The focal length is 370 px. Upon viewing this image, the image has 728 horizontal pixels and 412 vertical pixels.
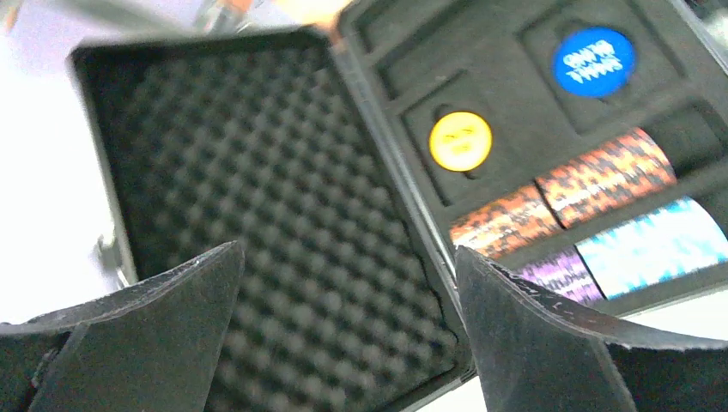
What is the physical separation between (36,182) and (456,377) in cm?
62.5

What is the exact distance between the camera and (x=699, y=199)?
0.233 meters

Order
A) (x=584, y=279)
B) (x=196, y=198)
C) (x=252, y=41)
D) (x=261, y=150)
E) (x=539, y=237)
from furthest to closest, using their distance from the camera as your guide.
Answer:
(x=252, y=41) > (x=261, y=150) > (x=196, y=198) > (x=539, y=237) > (x=584, y=279)

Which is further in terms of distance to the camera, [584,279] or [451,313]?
[451,313]

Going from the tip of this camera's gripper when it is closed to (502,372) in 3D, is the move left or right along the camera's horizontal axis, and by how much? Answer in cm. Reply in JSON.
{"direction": "right", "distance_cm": 4.3}

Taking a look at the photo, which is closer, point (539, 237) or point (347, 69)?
point (539, 237)

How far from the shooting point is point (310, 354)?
261 millimetres

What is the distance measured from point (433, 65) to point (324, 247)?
0.182 m

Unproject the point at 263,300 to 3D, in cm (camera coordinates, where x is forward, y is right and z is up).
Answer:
(26.5, -7.1, -6.6)

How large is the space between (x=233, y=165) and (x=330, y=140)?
85mm

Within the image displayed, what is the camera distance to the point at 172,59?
0.304 meters

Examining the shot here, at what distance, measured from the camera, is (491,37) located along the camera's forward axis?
27.7 cm

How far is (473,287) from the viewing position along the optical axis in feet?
0.407

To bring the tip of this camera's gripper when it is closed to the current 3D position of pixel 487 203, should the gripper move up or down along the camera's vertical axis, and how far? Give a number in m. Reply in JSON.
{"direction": "up", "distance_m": 0.021}

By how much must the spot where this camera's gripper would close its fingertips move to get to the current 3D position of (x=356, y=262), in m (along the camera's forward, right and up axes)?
(0.147, 0.001, -0.026)

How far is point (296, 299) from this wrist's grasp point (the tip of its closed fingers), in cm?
14.0

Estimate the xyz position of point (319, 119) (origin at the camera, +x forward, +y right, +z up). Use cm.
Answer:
(33.3, -3.9, 8.0)

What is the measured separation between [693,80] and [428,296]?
221 mm

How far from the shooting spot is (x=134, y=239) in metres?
0.240

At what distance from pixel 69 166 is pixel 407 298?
1.817ft

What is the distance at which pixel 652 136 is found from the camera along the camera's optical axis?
244 millimetres

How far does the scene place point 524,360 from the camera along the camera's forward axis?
0.279 feet

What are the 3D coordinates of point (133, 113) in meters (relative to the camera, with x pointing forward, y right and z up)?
(0.276, -0.173, 0.071)

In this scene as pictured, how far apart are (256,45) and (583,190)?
0.953 feet

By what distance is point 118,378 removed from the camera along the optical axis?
0.074 metres

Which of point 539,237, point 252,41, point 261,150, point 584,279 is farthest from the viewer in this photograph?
point 252,41

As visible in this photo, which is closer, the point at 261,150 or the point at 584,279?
the point at 584,279
